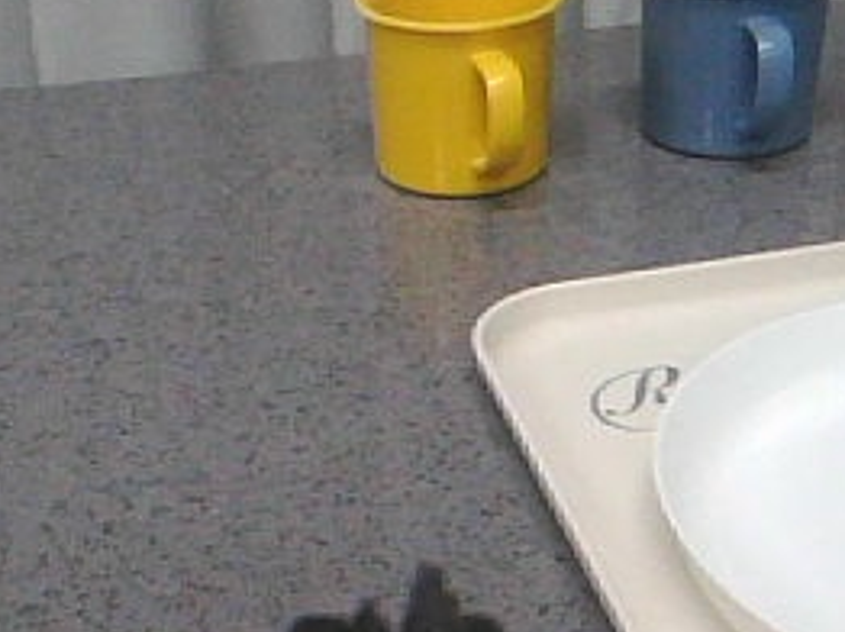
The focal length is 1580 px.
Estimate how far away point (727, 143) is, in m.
0.611
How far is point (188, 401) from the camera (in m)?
0.466
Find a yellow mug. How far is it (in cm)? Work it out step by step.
Pixel: (459, 30)
Edges: (372, 79), (549, 79)
Apparent size = 549 - 372 = 177 px
Real size ≈ 6.6 cm
Distance = focal length * real size / apparent size = 1580 * 6.6 / 177 = 58.9 cm
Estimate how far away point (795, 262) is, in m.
0.505
